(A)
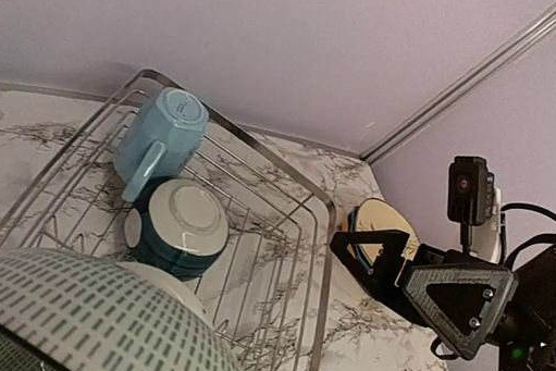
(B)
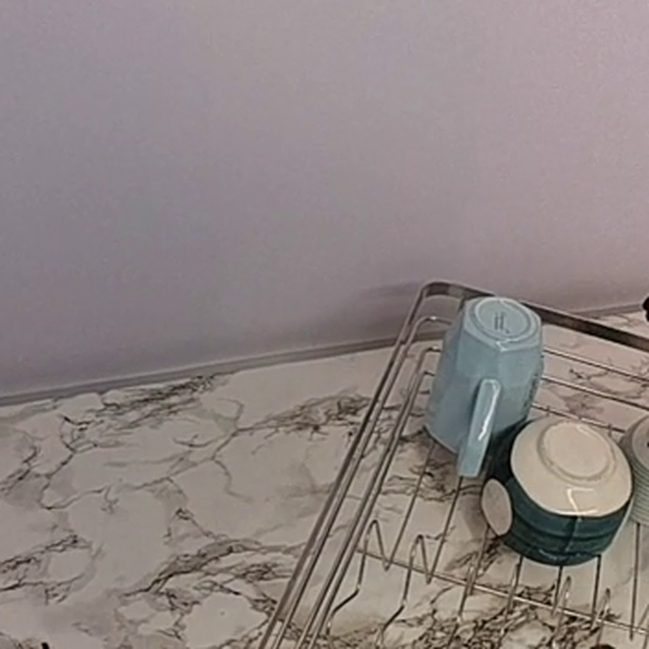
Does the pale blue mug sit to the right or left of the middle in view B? Right.
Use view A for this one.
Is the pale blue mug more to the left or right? Left.
